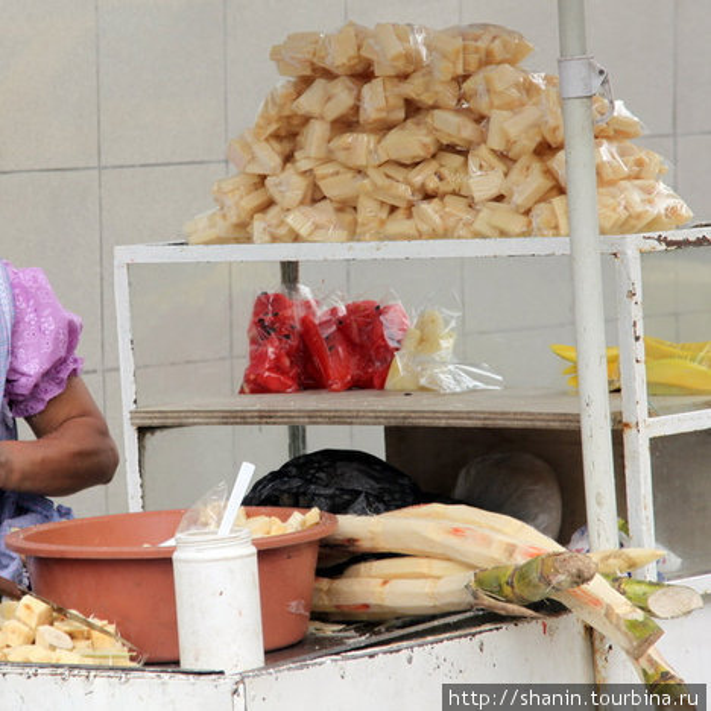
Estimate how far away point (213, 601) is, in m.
3.566
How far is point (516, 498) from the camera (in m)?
5.309
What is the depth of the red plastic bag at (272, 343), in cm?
580.5
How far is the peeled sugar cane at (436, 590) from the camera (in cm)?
425.0
